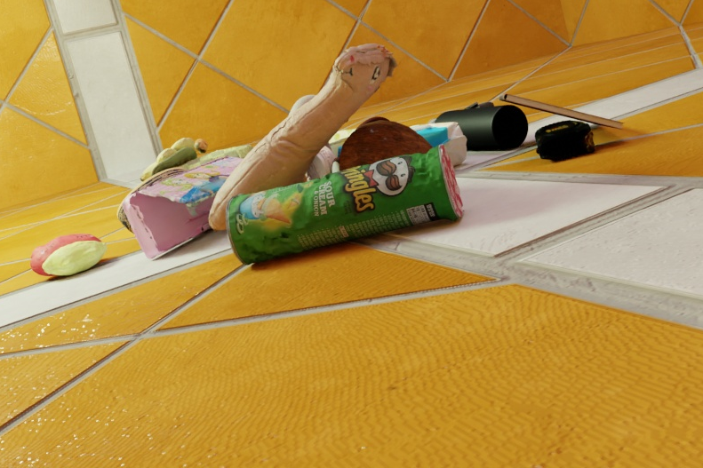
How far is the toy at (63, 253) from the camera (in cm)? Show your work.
Edge pixels: (30, 267), (103, 243)
Actual size across the view: about 9.9 cm
Size in pixels = sqrt((103 - 30)^2 + (267 - 243)^2) = 77 px
Focal length: about 820 px
Distance = focal length * actual size / size in pixels = 820 * 9.9 / 77 = 105.4 cm
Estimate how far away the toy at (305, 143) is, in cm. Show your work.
Edge pixels: (386, 49), (216, 231)
Actual size across the view: about 26.9 cm
Size in pixels = sqrt((386 - 216)^2 + (231 - 49)^2) = 249 px
Distance = focal length * actual size / size in pixels = 820 * 26.9 / 249 = 88.6 cm
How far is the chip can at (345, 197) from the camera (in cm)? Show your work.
Edge pixels: (228, 236), (457, 182)
Actual size across the view: about 22.8 cm
Size in pixels = sqrt((457 - 228)^2 + (236 - 182)^2) = 235 px
Distance = focal length * actual size / size in pixels = 820 * 22.8 / 235 = 79.6 cm
